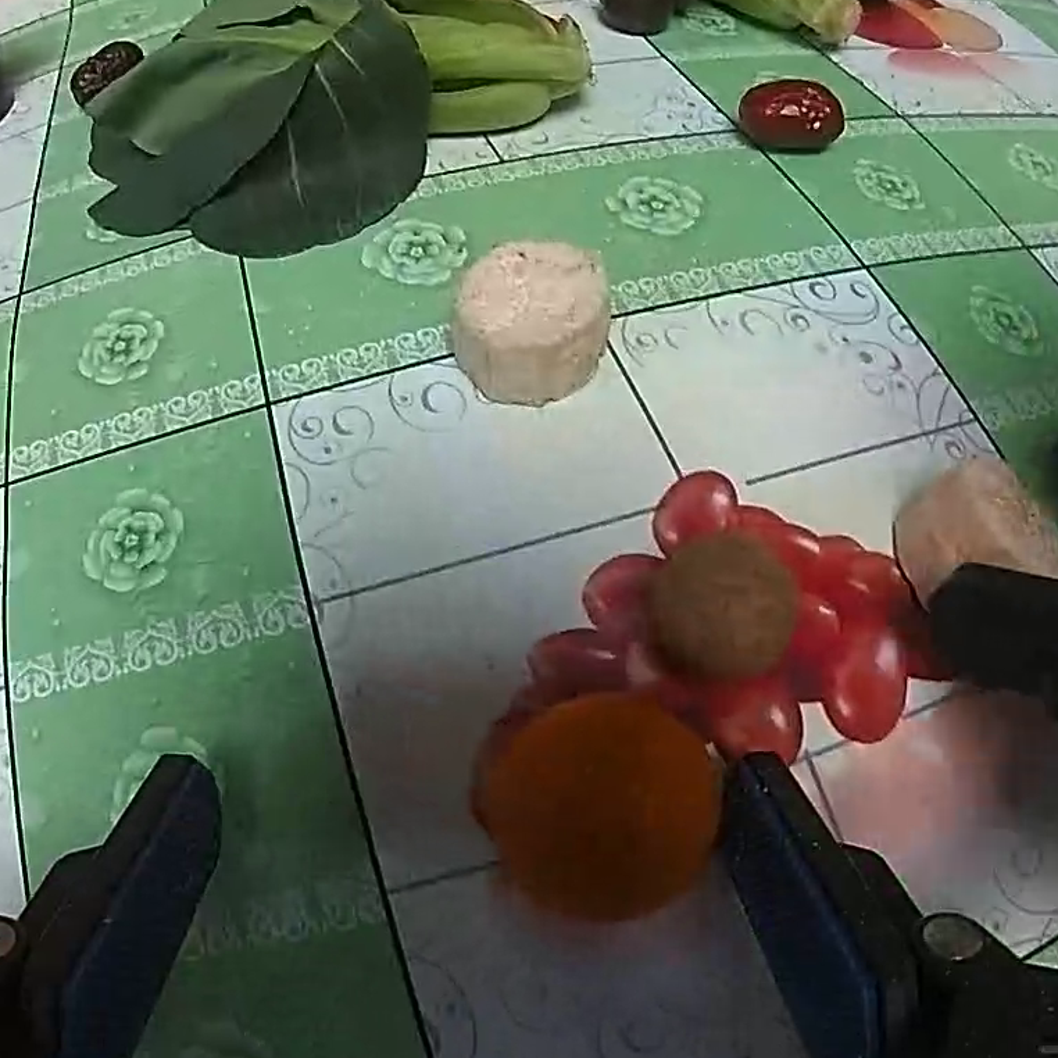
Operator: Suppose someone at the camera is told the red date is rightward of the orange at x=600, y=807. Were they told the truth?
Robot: Yes
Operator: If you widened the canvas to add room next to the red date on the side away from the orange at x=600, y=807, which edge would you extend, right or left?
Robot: Right
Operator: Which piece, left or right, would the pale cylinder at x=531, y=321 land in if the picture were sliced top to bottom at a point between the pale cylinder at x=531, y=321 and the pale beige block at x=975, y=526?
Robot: Left
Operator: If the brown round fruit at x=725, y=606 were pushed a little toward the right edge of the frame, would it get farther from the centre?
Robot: Yes
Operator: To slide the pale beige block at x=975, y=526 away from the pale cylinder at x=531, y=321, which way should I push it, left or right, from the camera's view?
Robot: Right
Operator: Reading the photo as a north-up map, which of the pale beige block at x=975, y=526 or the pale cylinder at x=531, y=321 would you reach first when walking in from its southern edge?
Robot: The pale beige block
